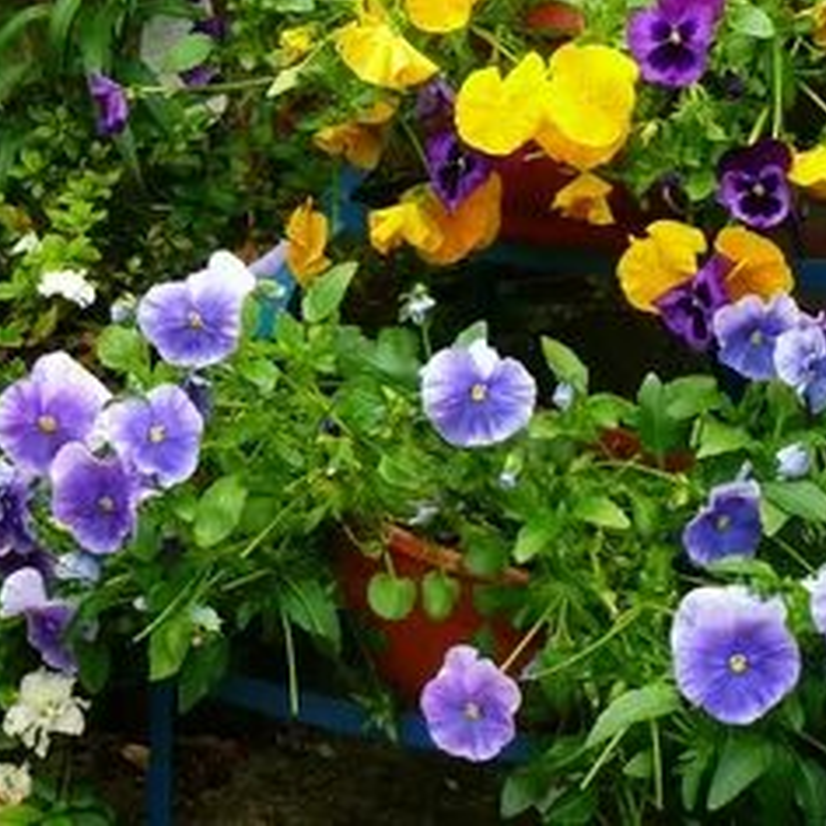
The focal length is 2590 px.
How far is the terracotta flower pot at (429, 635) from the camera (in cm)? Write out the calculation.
Edges: (341, 532), (422, 689)
Physical size: about 15.9 cm
Size in the image = sqrt((422 - 341)^2 + (689 - 532)^2) = 177 px
Depth = focal length * physical size / size in the image = 2590 * 15.9 / 177 = 232.7 cm
